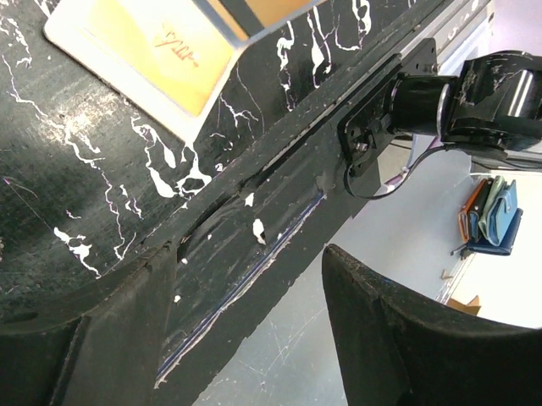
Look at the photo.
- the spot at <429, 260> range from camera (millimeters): 650
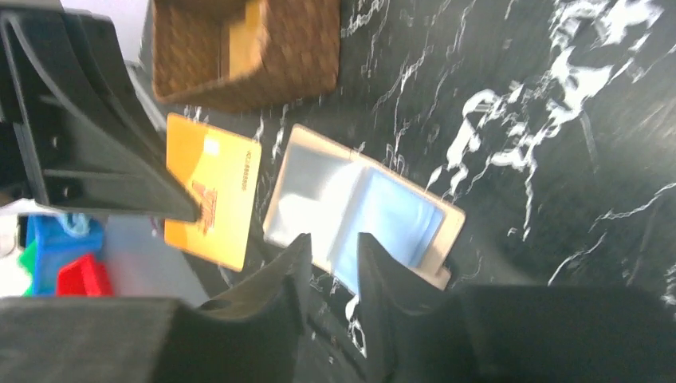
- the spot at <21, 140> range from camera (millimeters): 174
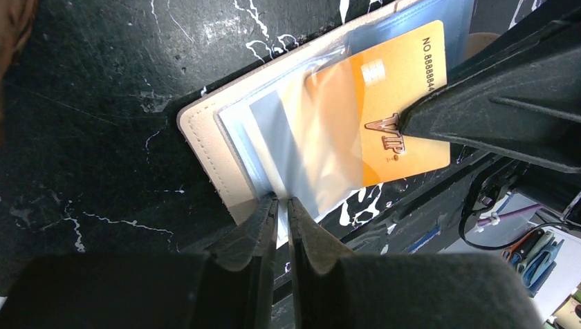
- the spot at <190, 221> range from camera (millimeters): 132
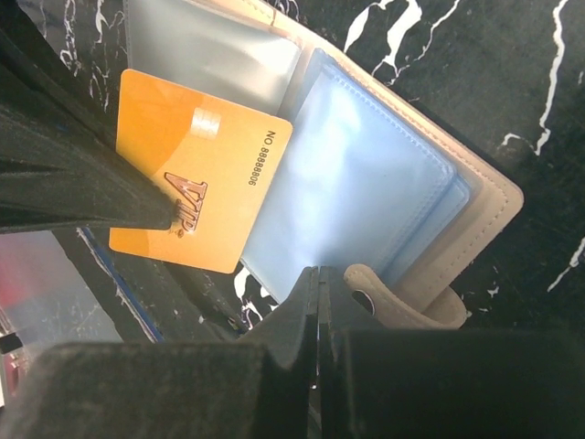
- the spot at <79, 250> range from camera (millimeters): 354
